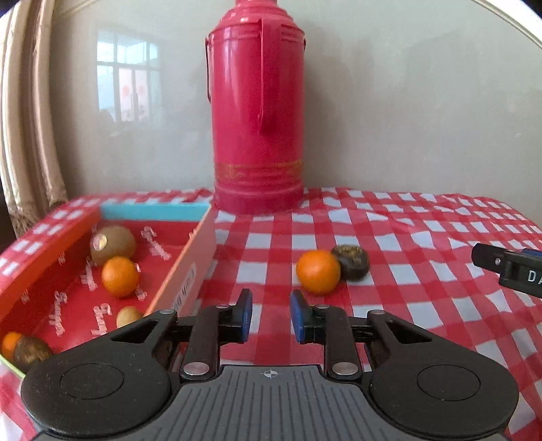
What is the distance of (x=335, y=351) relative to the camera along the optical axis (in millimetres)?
70

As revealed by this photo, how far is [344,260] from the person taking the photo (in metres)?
0.246

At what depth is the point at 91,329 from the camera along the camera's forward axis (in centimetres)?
17.9

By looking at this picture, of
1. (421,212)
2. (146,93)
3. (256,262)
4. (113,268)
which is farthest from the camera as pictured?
(146,93)

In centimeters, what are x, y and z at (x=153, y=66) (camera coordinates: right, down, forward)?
(-25.0, -35.7, 40.8)

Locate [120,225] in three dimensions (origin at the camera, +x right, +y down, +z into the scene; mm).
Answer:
(-199, -12, 294)

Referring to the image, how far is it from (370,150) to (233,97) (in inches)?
12.06

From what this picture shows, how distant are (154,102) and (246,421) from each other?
571 mm

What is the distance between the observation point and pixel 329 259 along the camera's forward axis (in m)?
0.227

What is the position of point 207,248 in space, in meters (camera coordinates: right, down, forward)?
(-0.067, 0.015, 0.260)

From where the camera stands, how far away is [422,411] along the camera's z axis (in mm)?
39

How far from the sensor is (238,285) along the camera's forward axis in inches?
9.81

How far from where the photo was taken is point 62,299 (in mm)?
203

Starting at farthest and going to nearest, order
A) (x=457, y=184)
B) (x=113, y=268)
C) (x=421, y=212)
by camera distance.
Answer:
1. (x=457, y=184)
2. (x=421, y=212)
3. (x=113, y=268)

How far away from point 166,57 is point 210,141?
0.220 m

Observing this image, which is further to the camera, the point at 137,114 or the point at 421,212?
the point at 137,114

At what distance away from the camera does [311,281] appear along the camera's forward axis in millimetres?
222

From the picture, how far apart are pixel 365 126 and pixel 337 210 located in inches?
8.35

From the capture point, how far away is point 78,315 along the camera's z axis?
19.0cm

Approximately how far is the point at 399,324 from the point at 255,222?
0.968ft

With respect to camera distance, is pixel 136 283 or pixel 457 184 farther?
pixel 457 184

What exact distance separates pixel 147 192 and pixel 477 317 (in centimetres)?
59.5

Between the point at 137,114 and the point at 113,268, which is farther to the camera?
the point at 137,114
